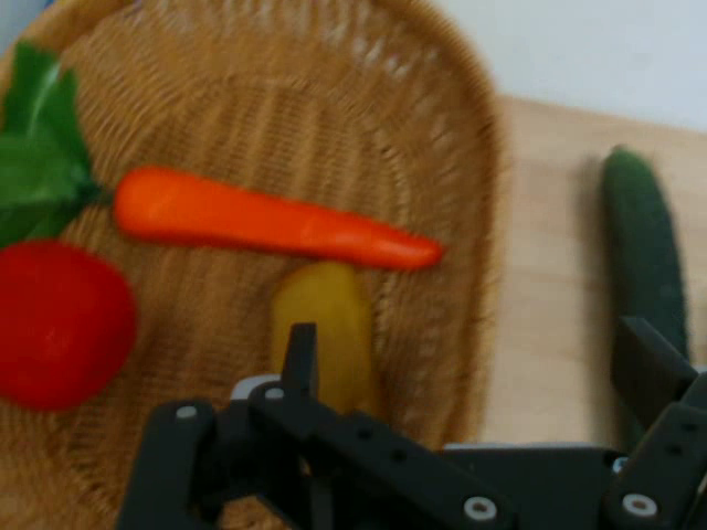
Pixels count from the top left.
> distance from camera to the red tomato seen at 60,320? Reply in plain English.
About 29.6 cm from the camera.
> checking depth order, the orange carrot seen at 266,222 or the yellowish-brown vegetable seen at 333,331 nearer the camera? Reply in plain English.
That's the yellowish-brown vegetable.
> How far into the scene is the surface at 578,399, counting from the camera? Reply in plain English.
Maybe 35.9 cm.
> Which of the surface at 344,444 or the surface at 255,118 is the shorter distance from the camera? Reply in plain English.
Closer: the surface at 344,444
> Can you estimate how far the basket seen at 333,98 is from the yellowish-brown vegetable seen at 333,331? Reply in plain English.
roughly 17.1 cm
